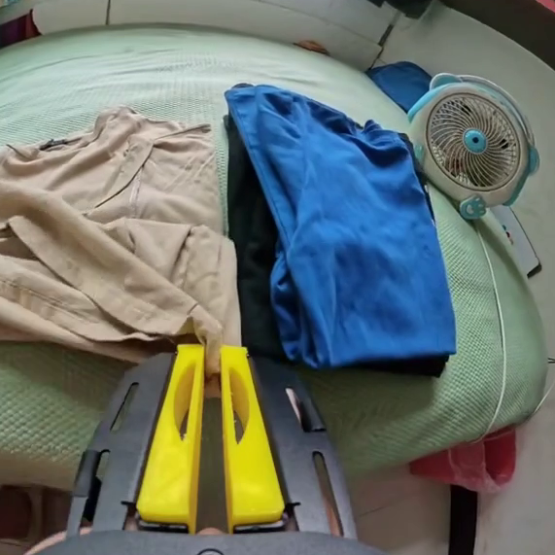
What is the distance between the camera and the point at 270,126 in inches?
9.52

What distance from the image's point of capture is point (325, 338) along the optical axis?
16.4 cm

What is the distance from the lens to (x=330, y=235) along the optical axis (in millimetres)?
204

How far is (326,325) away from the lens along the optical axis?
16.9cm

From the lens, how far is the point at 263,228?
9.17 inches

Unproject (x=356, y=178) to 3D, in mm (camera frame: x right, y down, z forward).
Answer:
(83, -104, 279)

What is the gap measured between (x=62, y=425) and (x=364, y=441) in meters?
0.29

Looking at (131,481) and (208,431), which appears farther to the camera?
(208,431)

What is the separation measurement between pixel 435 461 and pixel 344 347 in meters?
0.78

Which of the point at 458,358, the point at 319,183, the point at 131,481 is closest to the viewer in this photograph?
the point at 131,481

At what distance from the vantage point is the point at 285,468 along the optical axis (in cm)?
6.0

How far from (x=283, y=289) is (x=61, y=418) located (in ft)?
0.65

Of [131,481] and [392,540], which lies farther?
[392,540]

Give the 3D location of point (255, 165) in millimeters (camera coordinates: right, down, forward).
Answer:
(-17, -101, 242)

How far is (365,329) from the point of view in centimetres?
20.7

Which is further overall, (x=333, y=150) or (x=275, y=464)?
(x=333, y=150)

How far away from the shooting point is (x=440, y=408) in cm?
28.8

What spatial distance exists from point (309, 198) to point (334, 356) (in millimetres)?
119

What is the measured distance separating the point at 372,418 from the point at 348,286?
146mm

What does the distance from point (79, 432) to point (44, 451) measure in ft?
0.12

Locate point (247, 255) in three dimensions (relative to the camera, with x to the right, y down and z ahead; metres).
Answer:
(-0.025, -0.019, 0.233)

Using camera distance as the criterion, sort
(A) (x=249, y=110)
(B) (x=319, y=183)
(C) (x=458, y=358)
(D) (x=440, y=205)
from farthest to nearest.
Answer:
(D) (x=440, y=205)
(C) (x=458, y=358)
(A) (x=249, y=110)
(B) (x=319, y=183)

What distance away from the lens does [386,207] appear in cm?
29.5
